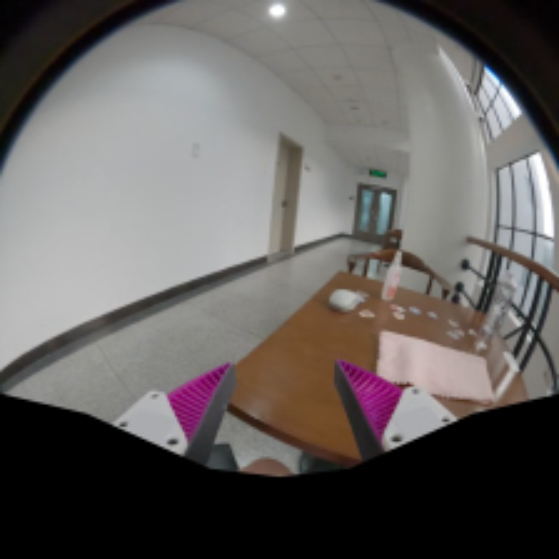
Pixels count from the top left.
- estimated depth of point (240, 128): 2.2 metres
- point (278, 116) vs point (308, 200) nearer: Point (278, 116)
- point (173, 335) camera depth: 1.5 metres
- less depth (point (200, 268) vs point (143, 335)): Point (143, 335)
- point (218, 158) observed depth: 2.1 metres
